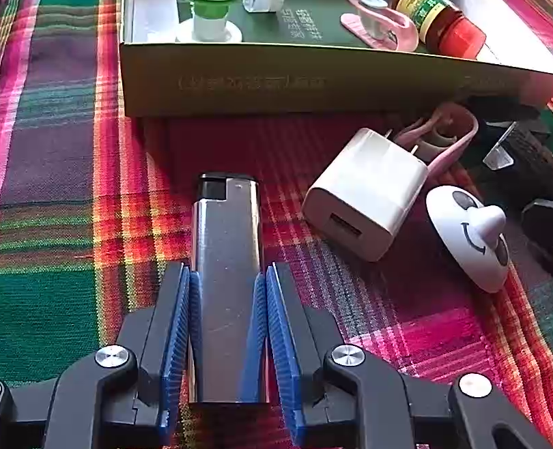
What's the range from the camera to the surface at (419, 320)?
Around 13.9cm
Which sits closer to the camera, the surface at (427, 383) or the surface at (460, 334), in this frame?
The surface at (427, 383)
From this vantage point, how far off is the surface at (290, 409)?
Around 7.7cm
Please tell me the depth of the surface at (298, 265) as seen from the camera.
Around 14.2cm
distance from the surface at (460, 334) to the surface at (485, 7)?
Around 23.1cm
